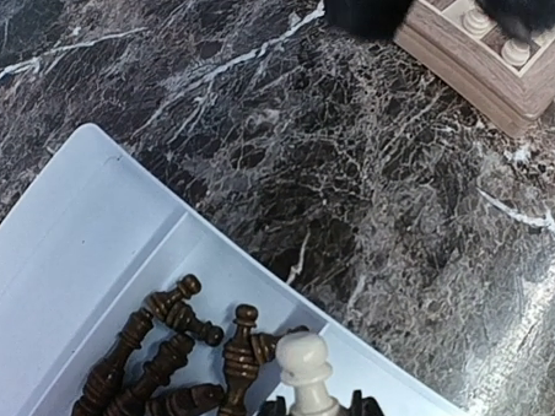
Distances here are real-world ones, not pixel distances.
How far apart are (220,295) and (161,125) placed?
10.8 cm

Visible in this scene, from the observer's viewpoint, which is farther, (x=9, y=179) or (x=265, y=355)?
(x=9, y=179)

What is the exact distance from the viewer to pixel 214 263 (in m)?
0.213

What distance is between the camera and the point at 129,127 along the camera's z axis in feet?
0.809

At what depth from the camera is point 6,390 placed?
0.659ft

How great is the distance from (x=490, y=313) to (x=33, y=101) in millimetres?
321

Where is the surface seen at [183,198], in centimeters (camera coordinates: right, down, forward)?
(-5.2, -0.5, 22.8)

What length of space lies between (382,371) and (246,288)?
78 mm

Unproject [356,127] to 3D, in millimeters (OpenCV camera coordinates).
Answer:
(44, -45, 231)

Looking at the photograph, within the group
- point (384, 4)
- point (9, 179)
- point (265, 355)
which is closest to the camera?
point (384, 4)

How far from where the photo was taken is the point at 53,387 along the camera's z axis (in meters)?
0.200

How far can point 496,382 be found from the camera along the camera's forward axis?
18.1 centimetres

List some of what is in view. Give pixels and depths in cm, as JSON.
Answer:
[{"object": "white tray", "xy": [14, 279], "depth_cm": 21.9}, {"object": "pale cream pawn", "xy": [306, 382], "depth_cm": 8.5}]

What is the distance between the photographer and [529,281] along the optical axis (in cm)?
19.4

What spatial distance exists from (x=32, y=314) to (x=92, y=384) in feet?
0.207

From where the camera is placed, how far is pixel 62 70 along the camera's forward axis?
269 millimetres

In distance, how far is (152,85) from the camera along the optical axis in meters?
0.255

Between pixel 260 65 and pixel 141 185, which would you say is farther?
pixel 260 65
